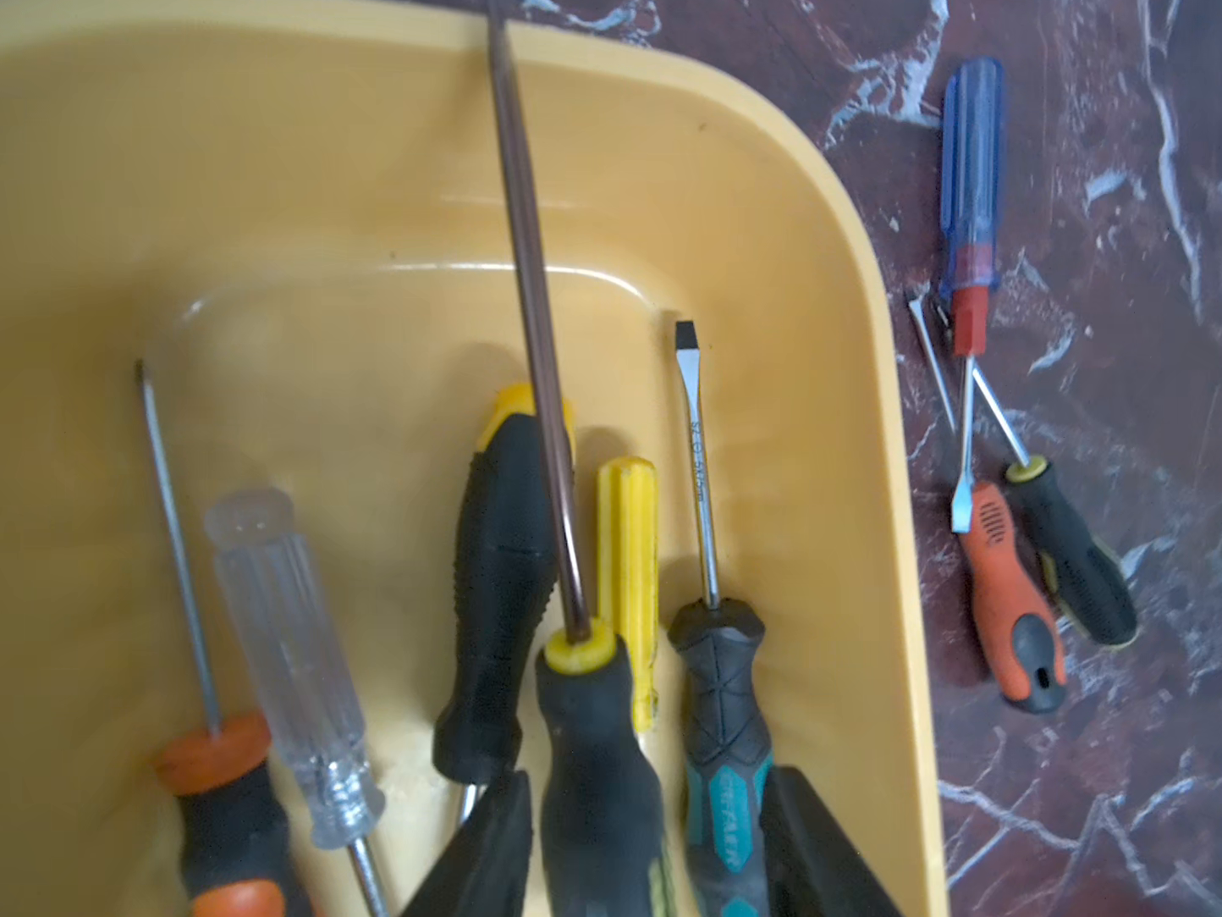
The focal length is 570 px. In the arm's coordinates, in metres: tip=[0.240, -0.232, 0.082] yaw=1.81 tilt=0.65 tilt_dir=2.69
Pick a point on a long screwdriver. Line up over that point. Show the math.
Long screwdriver: pixel (581, 659)
Where the gripper would land: (633, 778)
Error right in the image: about -0.008 m
Error up in the image: about 0.019 m
Image right, in the arm's axes = (cos(yaw), sin(yaw)) = (cos(1.81), sin(1.81)) = (-0.237, 0.972)
Image up, in the arm's axes = (-sin(yaw), cos(yaw)) = (-0.972, -0.237)
Move = error right * image right + error up * image up = -0.008 * (-0.237, 0.972) + 0.019 * (-0.972, -0.237) = (-0.017, -0.012) m
Goal = tip + move = (0.240, -0.232) + (-0.017, -0.012) = (0.223, -0.244) m
Length of the move = sqrt((-0.017)^2 + (-0.012)^2) = 0.021 m
Lined up to begin with (within 0.02 m)? 0.021 >= 0.02, so no
